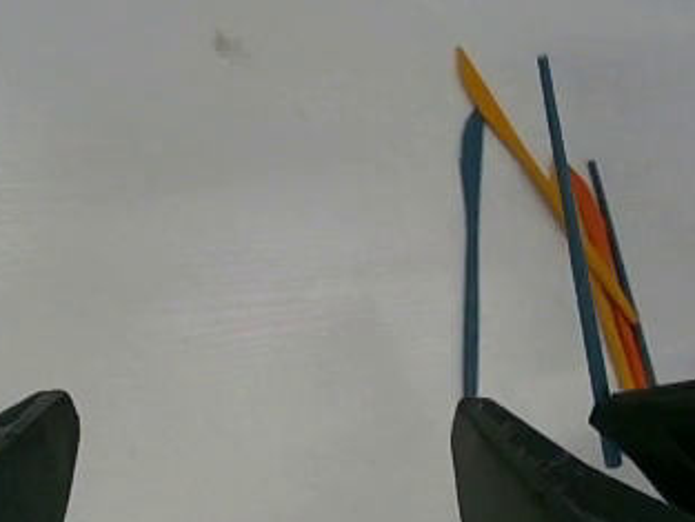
What depth would a depth sensor at the camera report for the point at [391, 254] (cm)? Reply in plain English.
Answer: Its depth is about 46.6 cm.
Checking: how far is the point at [132, 338] from my camera right now (cm)? Reply in plain English.
Answer: 40.5 cm from the camera.
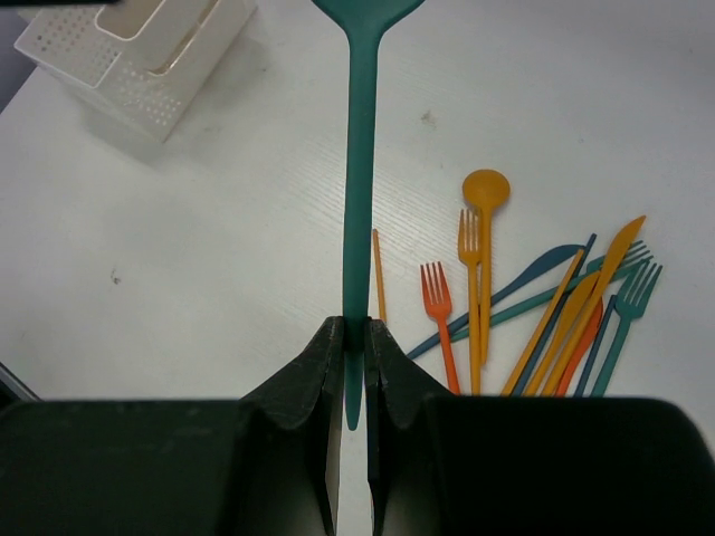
What depth would a depth sensor at the camera report for the point at [517, 327] (cm)? Reply in plain English.
Answer: Its depth is about 36.5 cm.
Checking: how far is the point at [602, 103] from my camera right now (cm)? Reply in plain English.
Answer: 39.8 cm from the camera.
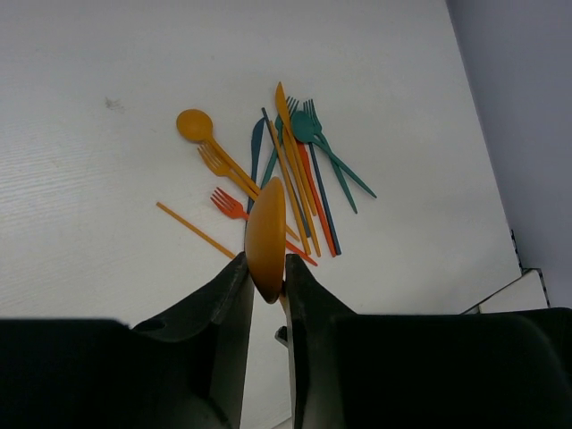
What depth would a depth sensor at the camera report for the point at [120, 261] (cm)? Reply in plain English.
Answer: Its depth is about 38.5 cm.
Checking: how far is the point at [197, 183] from my camera right now (cm)? Reply in plain English.
Answer: 42.7 cm from the camera.
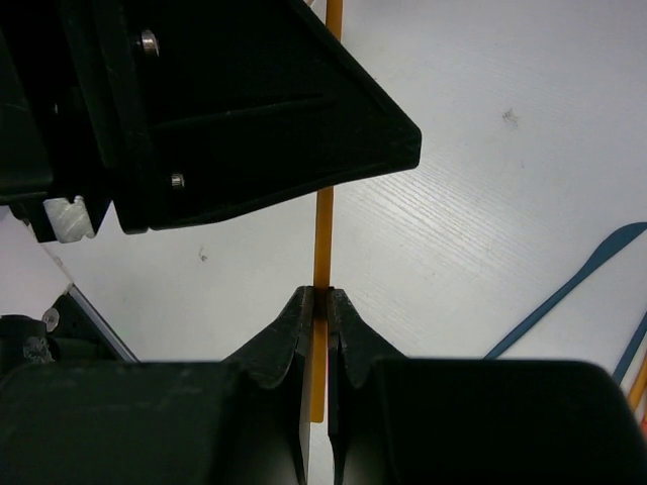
What depth would a depth sensor at the camera report for the point at [572, 265] (cm)? Reply in plain English.
Answer: Its depth is about 33.4 cm.
Checking: how far is the point at [618, 329] from my camera right now (cm)? Reply in plain English.
Answer: 31.2 cm from the camera.
